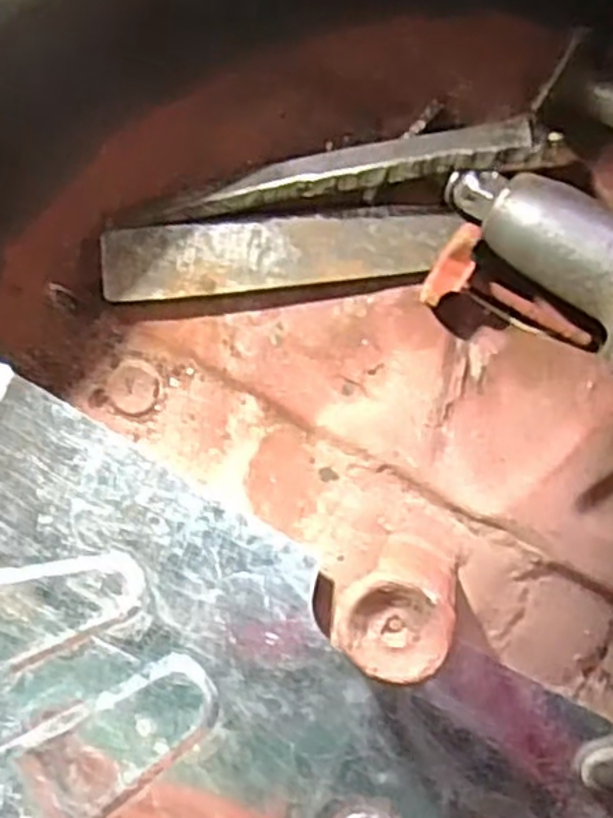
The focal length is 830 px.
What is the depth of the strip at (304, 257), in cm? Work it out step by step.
Edge pixels: (100, 269), (447, 240)
Real size ≈ 19.3 cm
Size in the image = √((447 - 100)² + (269 - 240)²) = 348 px
Distance from the camera = focal length × real size / size in the image = 830 × 19.3 / 348 = 46.0 cm
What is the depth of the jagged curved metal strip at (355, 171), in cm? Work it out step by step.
Edge pixels: (139, 215), (568, 149)
Real size ≈ 22.9 cm
Size in the image = √((568 - 139)² + (215 - 149)²) = 434 px
Distance from the camera = focal length × real size / size in the image = 830 × 22.9 / 434 = 43.8 cm
